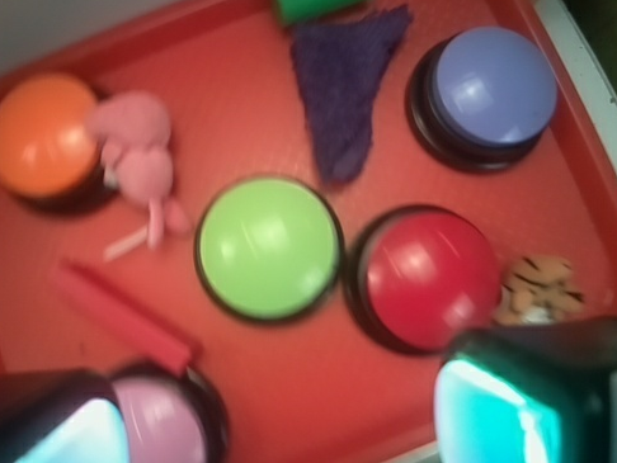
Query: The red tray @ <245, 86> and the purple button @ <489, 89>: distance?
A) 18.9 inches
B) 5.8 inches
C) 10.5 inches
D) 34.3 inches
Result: B) 5.8 inches
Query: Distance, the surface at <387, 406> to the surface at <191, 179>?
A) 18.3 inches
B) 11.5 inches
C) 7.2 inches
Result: C) 7.2 inches
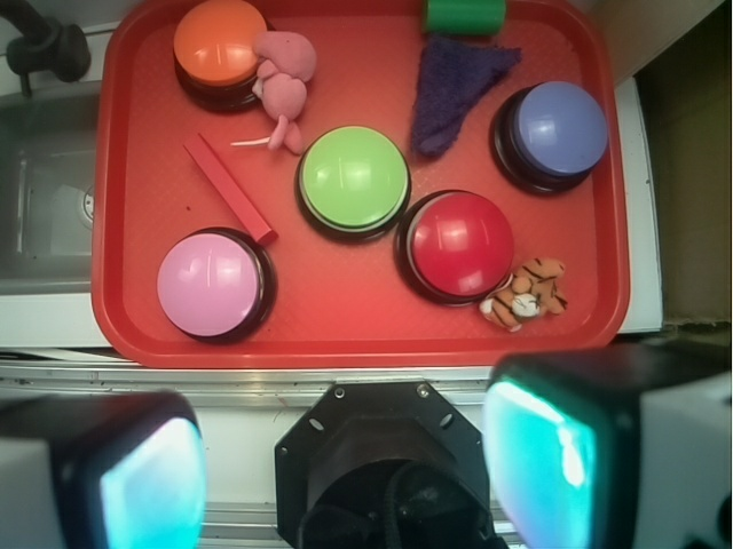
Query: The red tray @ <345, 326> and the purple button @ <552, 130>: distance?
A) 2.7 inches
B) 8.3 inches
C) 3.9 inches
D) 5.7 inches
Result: B) 8.3 inches
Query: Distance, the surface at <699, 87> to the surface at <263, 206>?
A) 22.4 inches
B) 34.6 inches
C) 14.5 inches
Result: C) 14.5 inches
